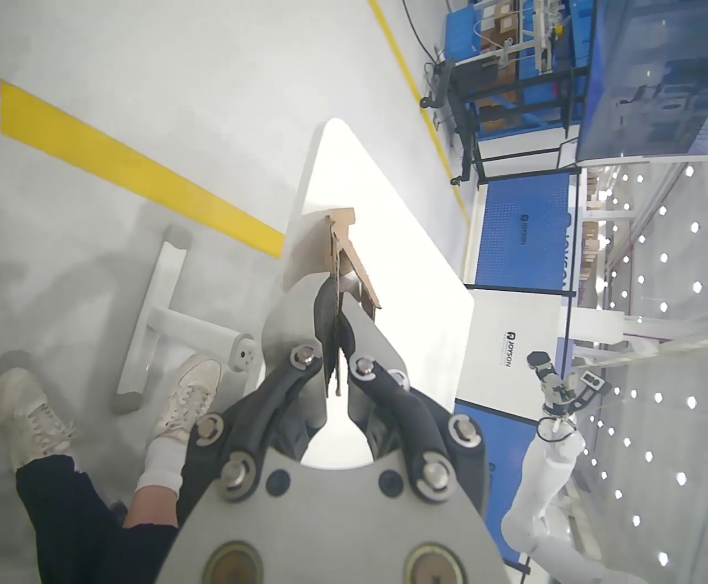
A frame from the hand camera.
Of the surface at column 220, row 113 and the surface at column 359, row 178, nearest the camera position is the surface at column 359, row 178.
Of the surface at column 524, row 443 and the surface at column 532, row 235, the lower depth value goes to the surface at column 524, row 443.
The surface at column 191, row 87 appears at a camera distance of 0.70 meters.
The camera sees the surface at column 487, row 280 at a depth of 3.36 meters.
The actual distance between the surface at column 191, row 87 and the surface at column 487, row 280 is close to 3.55 meters.
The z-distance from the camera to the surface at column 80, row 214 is 0.55 meters.
